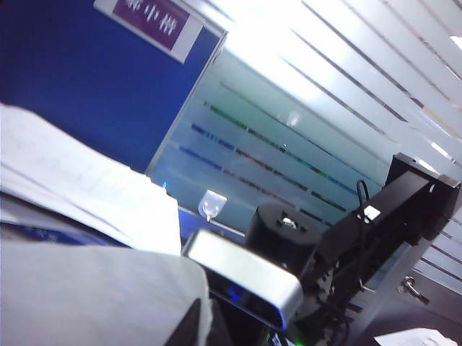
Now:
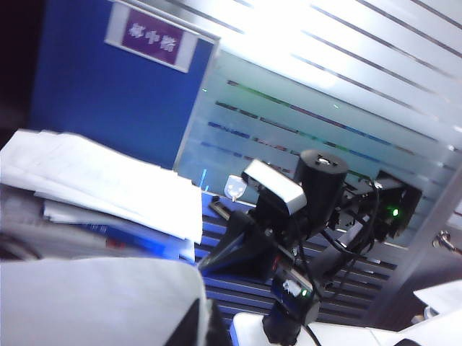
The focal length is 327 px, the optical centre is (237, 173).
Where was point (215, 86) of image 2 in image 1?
[208, 86]
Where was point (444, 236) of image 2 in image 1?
[409, 281]
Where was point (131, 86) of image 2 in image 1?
[113, 66]
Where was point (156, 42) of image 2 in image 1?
[154, 20]
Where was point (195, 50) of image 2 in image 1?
[197, 40]
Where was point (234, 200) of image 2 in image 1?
[209, 219]
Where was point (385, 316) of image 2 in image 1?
out of view
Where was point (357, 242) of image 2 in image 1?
moved
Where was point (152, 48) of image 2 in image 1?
[149, 26]
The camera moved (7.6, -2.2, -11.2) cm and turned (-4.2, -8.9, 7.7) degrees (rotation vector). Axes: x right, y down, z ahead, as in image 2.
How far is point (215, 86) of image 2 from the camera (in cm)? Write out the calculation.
In image 1: (208, 86)
Lens distortion: small
Corrected for the turn = (208, 86) rotated by (4.2, 8.9, -7.7) degrees = (245, 62)
Shift in x = 245 - 215 = 30 px
Pixels from centre = 245 - 237 = 8 px
Depth = (focal length * move right - pixels from centre * move ahead) / shift = (327 * 7.6 - 8 * (-11.2)) / 30 = (2485.2 - (-89.6)) / 30 = 2574.8 / 30 = 85.8 cm
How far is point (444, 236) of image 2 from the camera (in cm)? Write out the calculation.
In image 1: (409, 281)
Lens distortion: small
Corrected for the turn = (409, 281) rotated by (4.2, 8.9, -7.7) degrees = (489, 235)
Shift in x = 489 - 444 = 45 px
Pixels from centre = 489 - 237 = 252 px
Depth = (focal length * move right - pixels from centre * move ahead) / shift = (327 * 7.6 - 252 * (-11.2)) / 45 = (2485.2 - (-2822.4)) / 45 = 5307.6 / 45 = 117.9 cm
